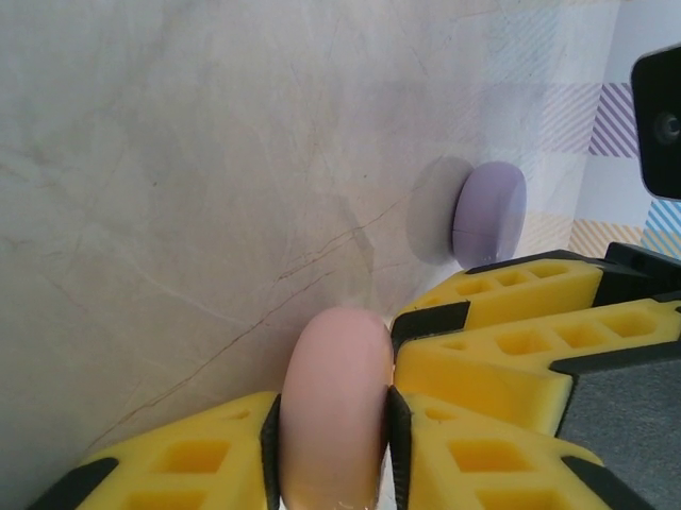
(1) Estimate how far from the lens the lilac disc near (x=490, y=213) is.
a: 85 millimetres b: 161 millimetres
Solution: b
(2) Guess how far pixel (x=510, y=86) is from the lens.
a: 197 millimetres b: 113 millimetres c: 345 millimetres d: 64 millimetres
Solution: a
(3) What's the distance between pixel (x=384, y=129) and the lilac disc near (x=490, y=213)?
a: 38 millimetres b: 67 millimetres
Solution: b
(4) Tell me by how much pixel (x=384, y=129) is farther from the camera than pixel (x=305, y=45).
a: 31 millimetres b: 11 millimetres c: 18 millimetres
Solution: a
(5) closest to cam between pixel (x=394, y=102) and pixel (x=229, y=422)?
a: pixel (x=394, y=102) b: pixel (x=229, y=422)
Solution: b
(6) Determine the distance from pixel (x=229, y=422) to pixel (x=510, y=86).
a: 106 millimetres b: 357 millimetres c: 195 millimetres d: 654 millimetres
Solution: c
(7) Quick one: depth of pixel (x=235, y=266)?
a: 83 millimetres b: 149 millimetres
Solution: a
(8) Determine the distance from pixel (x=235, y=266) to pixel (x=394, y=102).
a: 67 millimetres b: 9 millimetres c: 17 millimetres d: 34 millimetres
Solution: a
